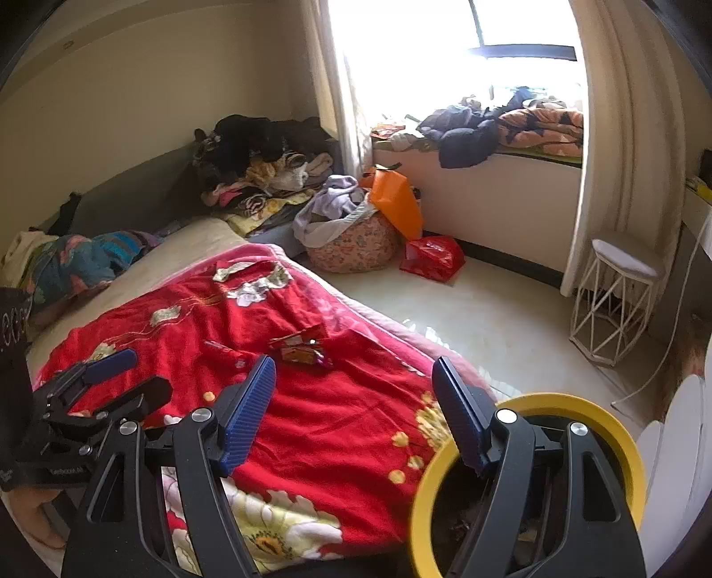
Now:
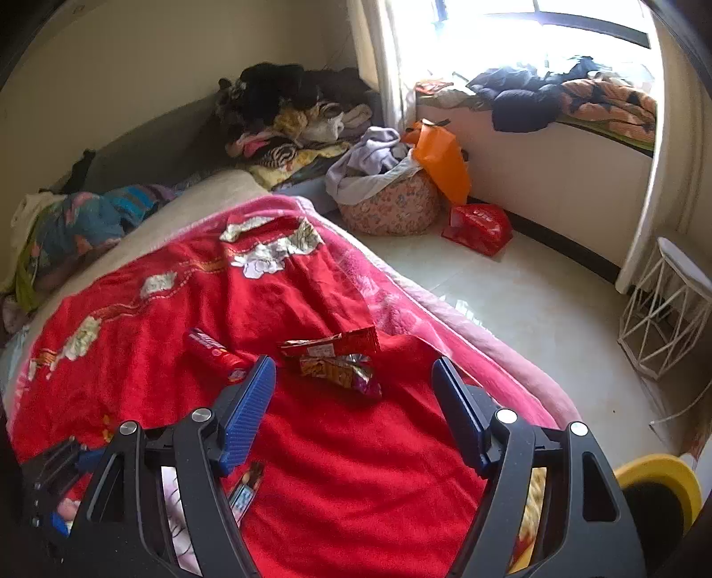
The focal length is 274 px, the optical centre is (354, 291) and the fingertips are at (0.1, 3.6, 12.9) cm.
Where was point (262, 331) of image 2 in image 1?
[255, 337]
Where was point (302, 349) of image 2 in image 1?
[282, 341]
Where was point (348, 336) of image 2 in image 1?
[307, 330]
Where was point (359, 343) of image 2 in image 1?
[314, 333]
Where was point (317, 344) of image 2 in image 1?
[291, 337]
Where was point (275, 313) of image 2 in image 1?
[262, 325]
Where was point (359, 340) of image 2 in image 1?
[314, 331]
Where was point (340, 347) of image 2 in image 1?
[304, 337]
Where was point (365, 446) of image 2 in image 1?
[323, 393]
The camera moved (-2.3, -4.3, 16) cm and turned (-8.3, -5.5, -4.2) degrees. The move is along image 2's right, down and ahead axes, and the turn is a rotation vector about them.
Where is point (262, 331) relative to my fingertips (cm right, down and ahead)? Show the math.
In image 1: (255, 337)
Lens distortion: small
Without the rotation = (255, 337) rotated by (8.3, 5.5, 4.2) degrees = (283, 290)
Shift in y = 290 - 331 = -41 px
Pixels from centre = 290 - 291 = -1 px
Depth = (focal length × move down - pixels from centre × move ahead) / shift = (274 × (-4.3) - (-1) × 16) / (-41) = (-1178.2 - (-16)) / (-41) = -1162.2 / (-41) = 28.3 cm
Right of the camera ≈ -9.9 cm
Down from the camera ≈ 4.3 cm
Offset = (right, down, depth) - fingertips = (-9.9, 4.3, 28.3) - (0.1, 3.6, 12.9) = (-10.0, 0.7, 15.4) cm
Between the fingers? no
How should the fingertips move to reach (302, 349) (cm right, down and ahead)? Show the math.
In image 1: (282, 341)
Lens distortion: small
Without the rotation = (282, 341) rotated by (8.3, 5.5, 4.2) degrees = (308, 296)
Shift in y = 296 - 349 = -53 px
Pixels from centre = 296 - 291 = 5 px
Depth = (focal length × move down - pixels from centre × move ahead) / shift = (274 × (-4.3) - 5 × 16) / (-53) = (-1178.2 - 80) / (-53) = -1258.2 / (-53) = 23.7 cm
Right of the camera ≈ -4.6 cm
Down from the camera ≈ 5.2 cm
Offset = (right, down, depth) - fingertips = (-4.6, 5.2, 23.7) - (0.1, 3.6, 12.9) = (-4.7, 1.6, 10.8) cm
Between the fingers? no
